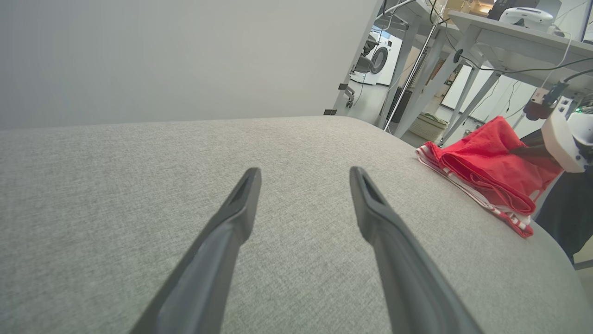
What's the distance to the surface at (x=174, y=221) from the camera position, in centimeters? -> 14.4
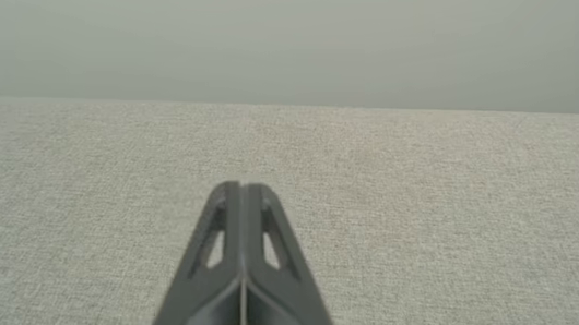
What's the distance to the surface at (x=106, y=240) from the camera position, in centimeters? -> 30.0
